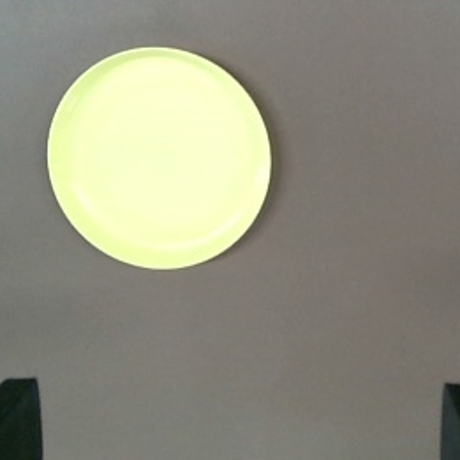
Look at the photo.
### How wide is the yellow plate at 157,148 from the gripper's point of view?
A. 0.283 meters
B. 0.439 meters
C. 0.183 meters
D. 0.118 meters
C

